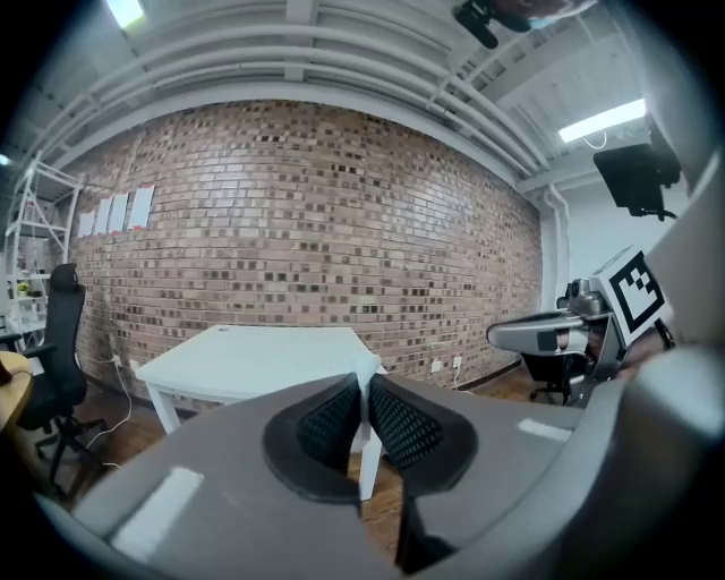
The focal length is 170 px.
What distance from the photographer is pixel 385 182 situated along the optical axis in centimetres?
107.3

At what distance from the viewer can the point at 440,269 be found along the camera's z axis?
1.238 m

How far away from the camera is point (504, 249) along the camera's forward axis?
1.524 meters

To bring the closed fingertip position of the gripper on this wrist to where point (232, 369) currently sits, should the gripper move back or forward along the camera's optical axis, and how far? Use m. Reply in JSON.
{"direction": "forward", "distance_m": 0.310}

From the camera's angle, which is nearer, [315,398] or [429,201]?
[315,398]

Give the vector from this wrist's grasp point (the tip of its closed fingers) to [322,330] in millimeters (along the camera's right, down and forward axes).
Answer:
(-233, 175, 822)

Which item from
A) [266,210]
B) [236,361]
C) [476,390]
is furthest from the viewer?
[476,390]

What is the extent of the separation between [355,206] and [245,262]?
739mm

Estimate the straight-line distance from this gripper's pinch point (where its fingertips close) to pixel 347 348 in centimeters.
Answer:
62.5

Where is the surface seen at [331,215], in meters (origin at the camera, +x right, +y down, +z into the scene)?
(-0.188, -0.450, 0.979)

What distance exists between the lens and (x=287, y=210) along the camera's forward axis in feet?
2.958

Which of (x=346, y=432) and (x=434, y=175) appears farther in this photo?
(x=434, y=175)

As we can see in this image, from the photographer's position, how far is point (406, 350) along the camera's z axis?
3.869 feet

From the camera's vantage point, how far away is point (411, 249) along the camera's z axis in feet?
3.790

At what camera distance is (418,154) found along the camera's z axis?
1151 mm

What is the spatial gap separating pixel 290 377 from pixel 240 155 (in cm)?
129.2

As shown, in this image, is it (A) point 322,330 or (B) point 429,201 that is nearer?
(A) point 322,330

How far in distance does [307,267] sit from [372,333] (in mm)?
579

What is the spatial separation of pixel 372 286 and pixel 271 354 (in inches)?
27.48

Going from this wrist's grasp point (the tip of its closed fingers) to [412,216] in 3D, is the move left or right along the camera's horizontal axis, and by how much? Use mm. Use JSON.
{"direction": "right", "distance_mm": 355}

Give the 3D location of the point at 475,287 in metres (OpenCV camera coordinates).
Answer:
(1.016, -0.023, 1.378)

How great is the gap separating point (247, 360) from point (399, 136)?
174.7cm

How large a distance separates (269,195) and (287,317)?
73.5 centimetres

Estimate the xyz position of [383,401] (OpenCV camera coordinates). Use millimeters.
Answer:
(12, 64, 87)

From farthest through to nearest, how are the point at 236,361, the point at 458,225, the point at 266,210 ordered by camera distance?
the point at 458,225 > the point at 266,210 > the point at 236,361

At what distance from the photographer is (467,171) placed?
4.341ft

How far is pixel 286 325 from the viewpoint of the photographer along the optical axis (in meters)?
0.935
